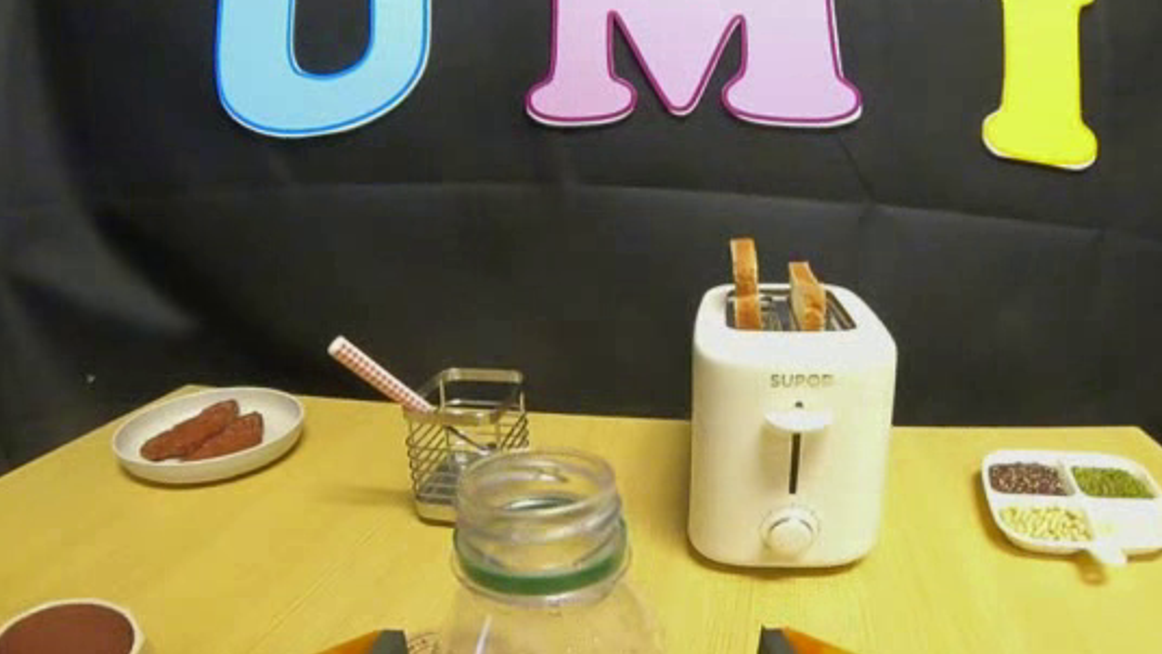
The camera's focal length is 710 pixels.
(1) Someone named the side of the white toaster that the striped straw is on and got it right. Which side did they name, right or left?
Solution: left
(2) If I tell someone standing where the camera is to look right of the striped straw to find the white toaster, is that correct advice?
Solution: yes
